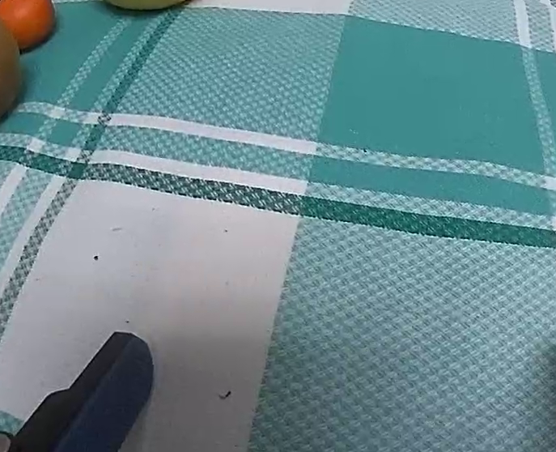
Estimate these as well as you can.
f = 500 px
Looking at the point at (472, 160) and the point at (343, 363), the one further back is the point at (472, 160).
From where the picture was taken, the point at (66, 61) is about 7.5 inches away.
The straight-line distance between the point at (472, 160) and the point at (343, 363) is 3.0 inches.
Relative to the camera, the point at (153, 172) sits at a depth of 6.0 inches.
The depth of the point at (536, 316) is 4.6 inches.
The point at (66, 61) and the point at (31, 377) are 5.2 inches apart.
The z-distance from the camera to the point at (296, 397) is 4.4 inches.
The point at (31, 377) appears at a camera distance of 4.6 inches.
